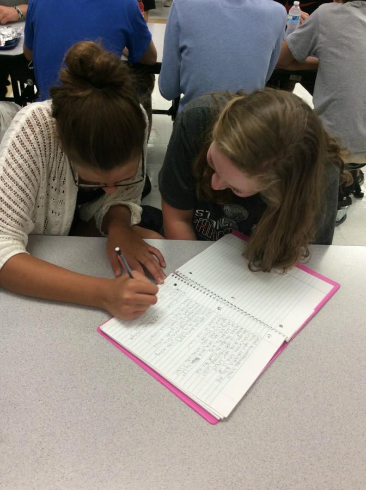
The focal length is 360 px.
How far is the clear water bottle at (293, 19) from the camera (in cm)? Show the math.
Edge pixels: (295, 1), (290, 33)
Actual size ~ 19.3 cm
Size in pixels = sqrt((295 - 290)**2 + (33 - 1)**2) = 32 px
Distance from the camera = focal length * actual size / size in pixels = 360 * 19.3 / 32 = 217.1 cm
